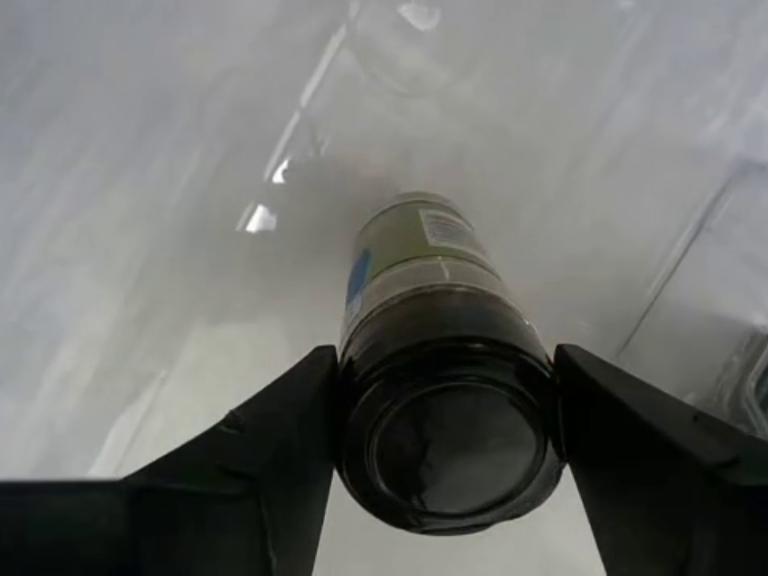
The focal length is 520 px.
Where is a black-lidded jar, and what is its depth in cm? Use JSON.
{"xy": [448, 418], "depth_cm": 9.1}
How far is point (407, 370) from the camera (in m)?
0.090
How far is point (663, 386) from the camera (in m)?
0.231
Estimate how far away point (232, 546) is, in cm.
5.4
